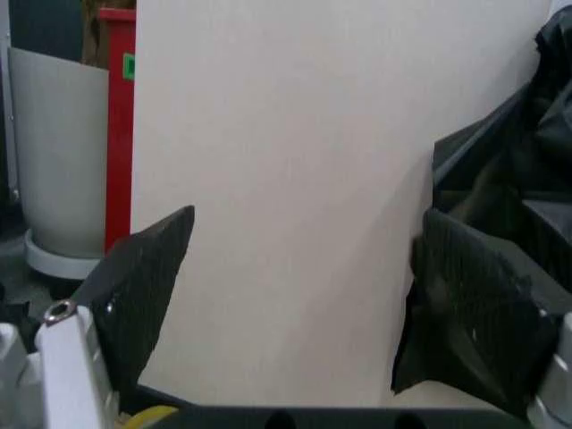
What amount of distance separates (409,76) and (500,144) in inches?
5.26

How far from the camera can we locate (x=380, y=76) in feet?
1.366

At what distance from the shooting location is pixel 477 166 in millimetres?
371

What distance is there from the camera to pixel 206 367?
53.9 centimetres

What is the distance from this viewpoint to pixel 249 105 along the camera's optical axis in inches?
17.90

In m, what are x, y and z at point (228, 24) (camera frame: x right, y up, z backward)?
(-0.087, 0.223, -0.442)

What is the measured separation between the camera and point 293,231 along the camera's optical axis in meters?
0.472

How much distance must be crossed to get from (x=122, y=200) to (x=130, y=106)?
16.0 centimetres

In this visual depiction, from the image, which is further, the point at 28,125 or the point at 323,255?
the point at 28,125

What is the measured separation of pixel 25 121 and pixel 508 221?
40.57 inches

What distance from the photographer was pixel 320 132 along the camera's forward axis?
0.442 meters

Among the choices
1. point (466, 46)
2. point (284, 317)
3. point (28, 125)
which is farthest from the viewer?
point (28, 125)

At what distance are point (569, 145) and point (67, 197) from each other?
993 mm

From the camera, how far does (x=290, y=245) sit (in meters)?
0.476

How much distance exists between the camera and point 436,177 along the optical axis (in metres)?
0.368

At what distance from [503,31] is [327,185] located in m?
0.279

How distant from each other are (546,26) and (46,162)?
3.295 ft

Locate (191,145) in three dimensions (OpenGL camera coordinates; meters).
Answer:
(-0.155, 0.090, -0.481)

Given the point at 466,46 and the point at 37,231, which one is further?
the point at 37,231

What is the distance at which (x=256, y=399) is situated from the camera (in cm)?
53.0

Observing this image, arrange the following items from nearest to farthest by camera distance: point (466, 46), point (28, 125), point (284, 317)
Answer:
1. point (466, 46)
2. point (284, 317)
3. point (28, 125)

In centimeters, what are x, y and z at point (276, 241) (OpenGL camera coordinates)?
(-1.3, -3.0, -47.9)
